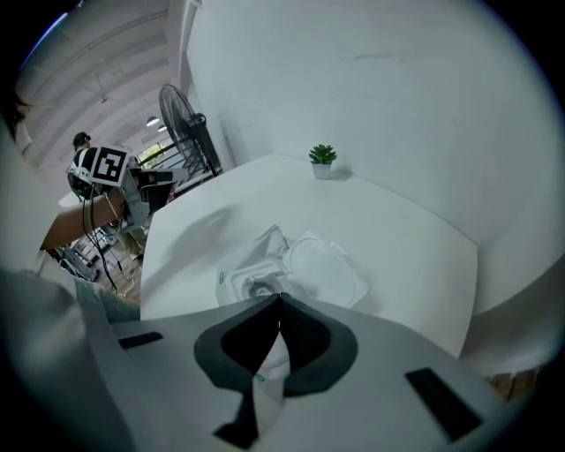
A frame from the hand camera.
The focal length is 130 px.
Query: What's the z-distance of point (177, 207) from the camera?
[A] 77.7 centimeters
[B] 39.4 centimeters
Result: [B] 39.4 centimeters
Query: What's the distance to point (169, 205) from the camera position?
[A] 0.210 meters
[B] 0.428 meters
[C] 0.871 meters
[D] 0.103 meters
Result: [B] 0.428 meters
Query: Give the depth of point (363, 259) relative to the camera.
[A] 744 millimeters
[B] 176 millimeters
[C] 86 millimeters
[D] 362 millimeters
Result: [B] 176 millimeters
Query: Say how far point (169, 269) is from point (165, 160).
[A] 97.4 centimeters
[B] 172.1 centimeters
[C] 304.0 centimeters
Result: [C] 304.0 centimeters
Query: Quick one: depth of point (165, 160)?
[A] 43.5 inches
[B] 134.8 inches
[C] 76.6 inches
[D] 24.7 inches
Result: [C] 76.6 inches
